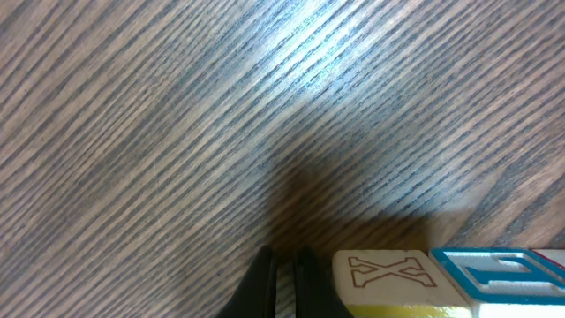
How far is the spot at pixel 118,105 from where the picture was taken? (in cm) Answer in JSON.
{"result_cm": 9.9}

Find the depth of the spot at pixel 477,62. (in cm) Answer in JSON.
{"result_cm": 8.3}

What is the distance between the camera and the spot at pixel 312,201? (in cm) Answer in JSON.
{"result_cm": 9.4}

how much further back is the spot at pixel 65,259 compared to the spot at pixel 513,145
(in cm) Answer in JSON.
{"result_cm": 2.5}

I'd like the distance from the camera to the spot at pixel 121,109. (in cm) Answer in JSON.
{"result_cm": 9.9}

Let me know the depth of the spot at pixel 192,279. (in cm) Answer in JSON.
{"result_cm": 10.2}

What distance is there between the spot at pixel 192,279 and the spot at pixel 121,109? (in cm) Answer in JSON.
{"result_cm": 6.5}

